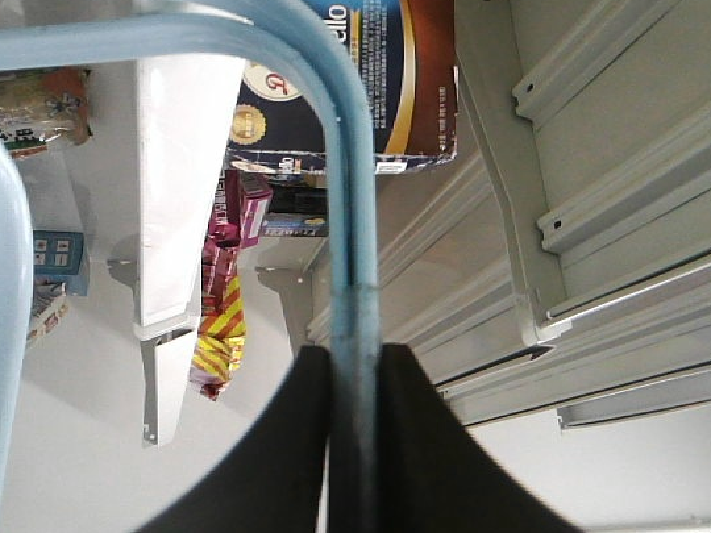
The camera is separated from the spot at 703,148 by 355 mm.
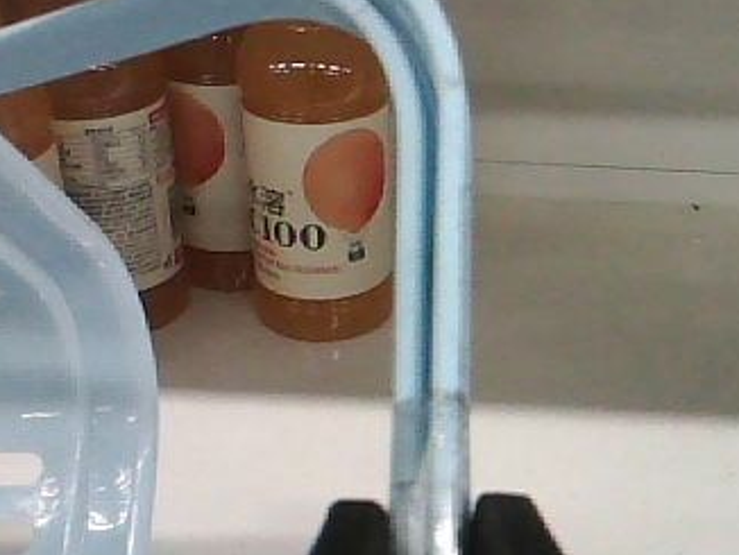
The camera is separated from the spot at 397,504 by 107 mm.
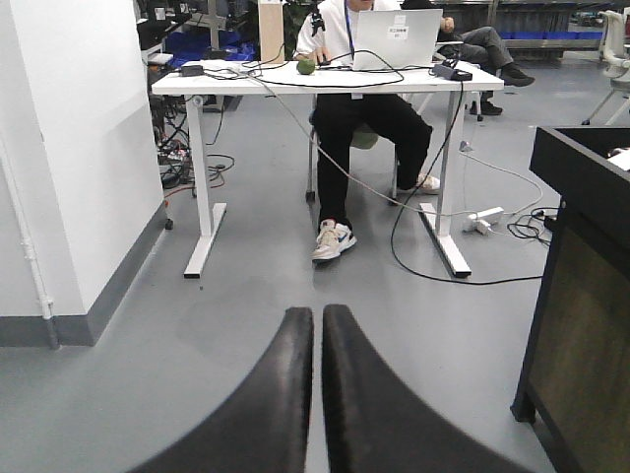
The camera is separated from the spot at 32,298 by 1477 mm.
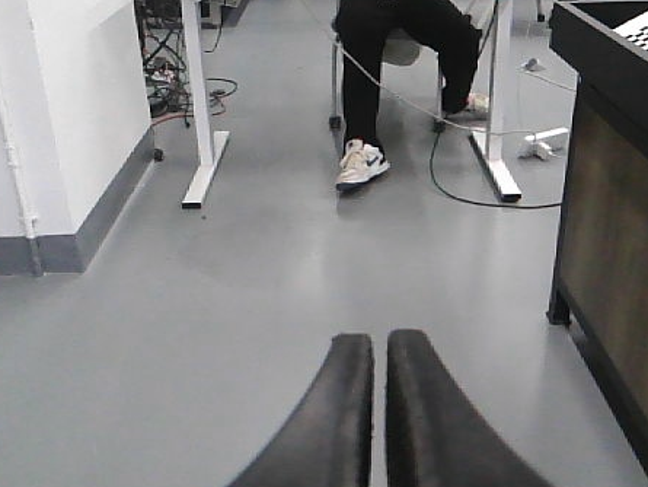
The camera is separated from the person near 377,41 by 2612 mm.
